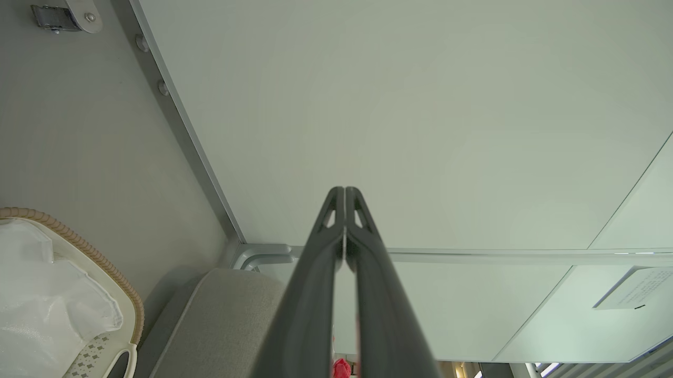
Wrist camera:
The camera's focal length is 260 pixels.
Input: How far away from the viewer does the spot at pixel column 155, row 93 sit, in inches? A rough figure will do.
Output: Roughly 24 inches.
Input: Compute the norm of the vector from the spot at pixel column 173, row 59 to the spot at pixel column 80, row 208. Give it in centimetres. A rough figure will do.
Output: Roughly 34 centimetres.
